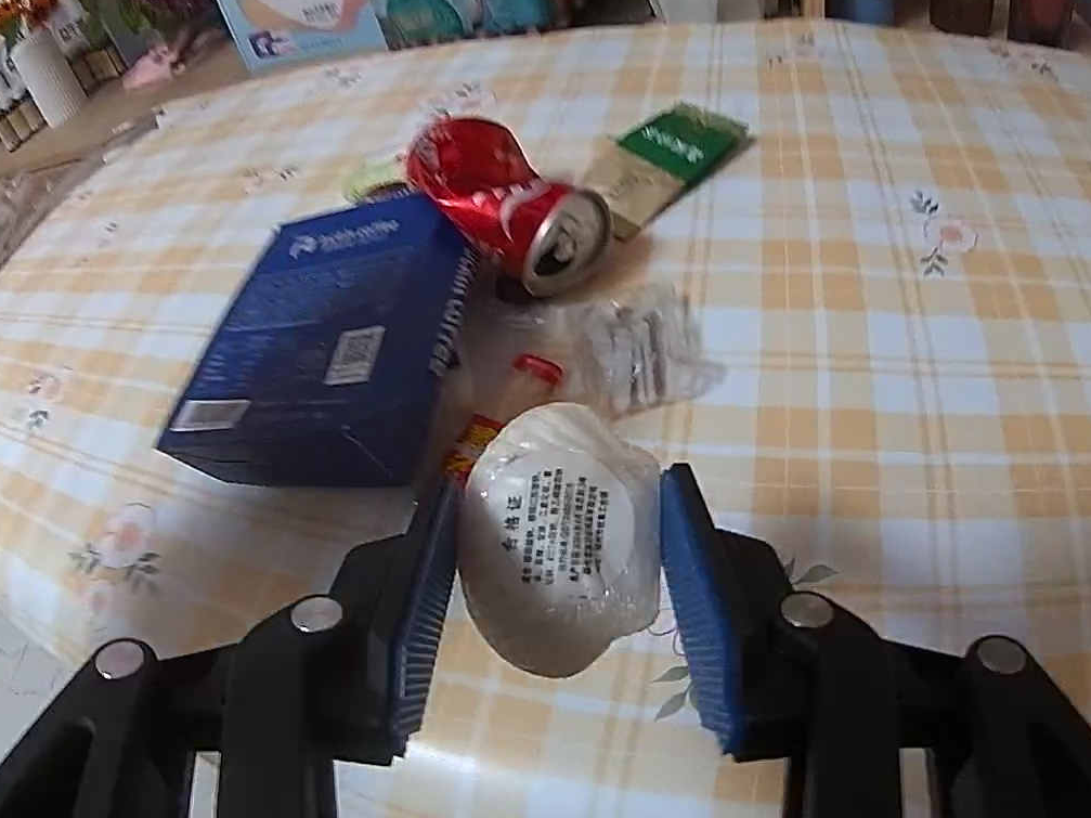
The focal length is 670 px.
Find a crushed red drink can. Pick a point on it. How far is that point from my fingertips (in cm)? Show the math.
Where the fingertips would meet: pixel (565, 509), depth ≈ 12.9 cm
Crushed red drink can: pixel (548, 234), depth ≈ 28.9 cm
Forward = object depth - fingertip depth = 28.9 - 12.9 = 16.0 cm
Right of the fingertips ≈ -0.6 cm
Down from the fingertips ≈ -7.6 cm
Straight-line distance = √(forward² + right² + down²) = √(16.0² + (-0.6)² + (-7.6)²) = 17.7 cm
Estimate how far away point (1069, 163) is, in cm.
33.1
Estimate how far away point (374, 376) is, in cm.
24.7
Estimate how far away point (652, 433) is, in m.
0.263
